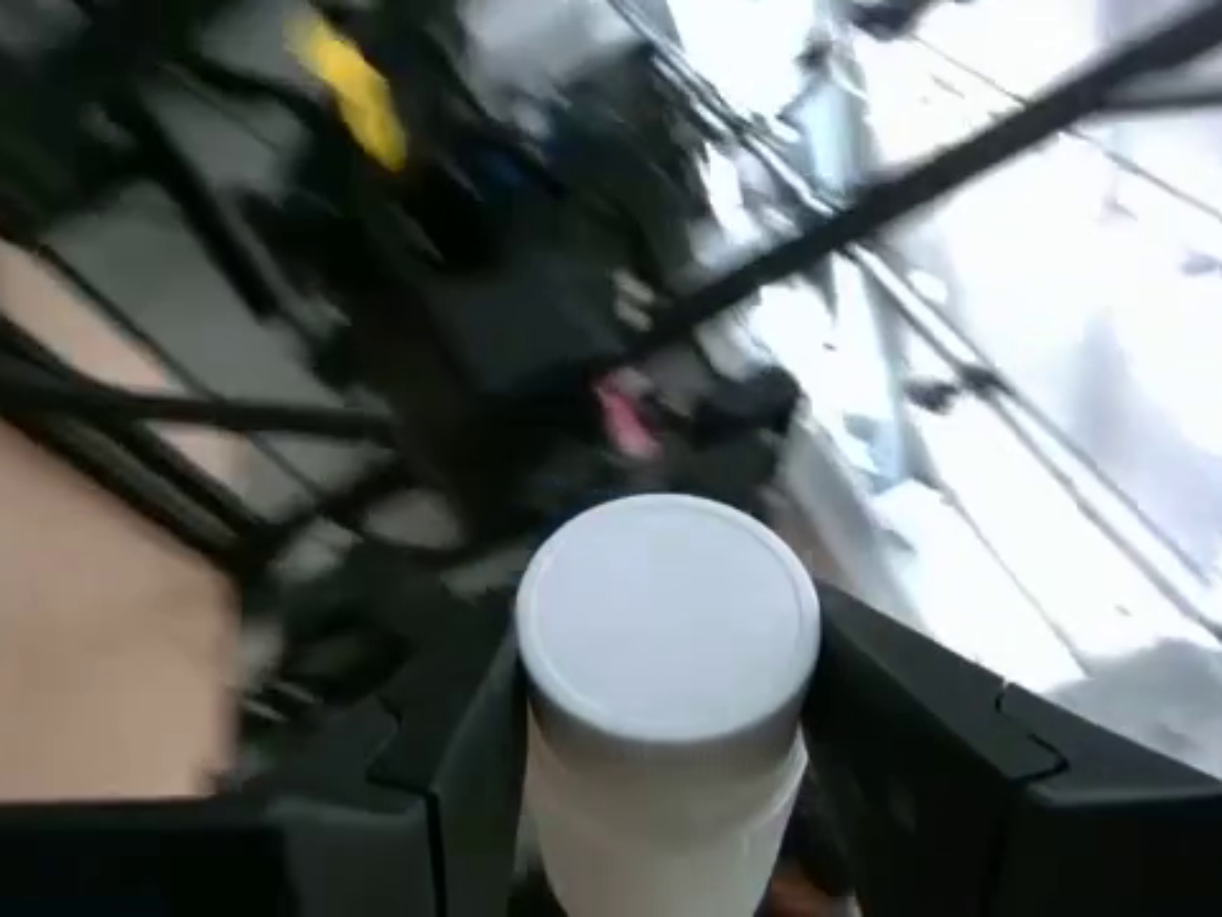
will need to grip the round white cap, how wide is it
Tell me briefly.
The estimated width of the round white cap is 34 mm.

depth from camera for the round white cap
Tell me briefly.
Along the camera's viewing axis, the round white cap is 97 mm out.

